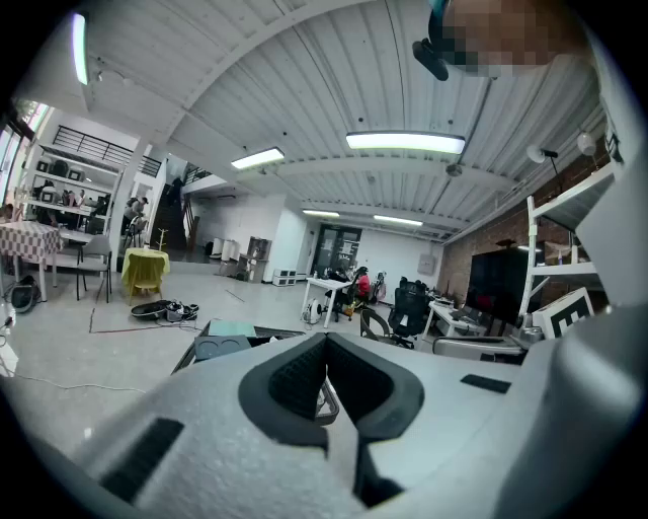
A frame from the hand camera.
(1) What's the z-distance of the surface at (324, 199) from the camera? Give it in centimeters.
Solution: 437.5 cm
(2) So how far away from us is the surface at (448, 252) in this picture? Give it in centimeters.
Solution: 401.2 cm
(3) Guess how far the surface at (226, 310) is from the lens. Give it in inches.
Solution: 84.3 in
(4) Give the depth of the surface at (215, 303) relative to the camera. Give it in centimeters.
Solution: 223.0 cm
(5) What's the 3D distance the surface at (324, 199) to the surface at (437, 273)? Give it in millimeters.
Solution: 4418 mm
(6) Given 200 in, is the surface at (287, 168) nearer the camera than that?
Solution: Yes
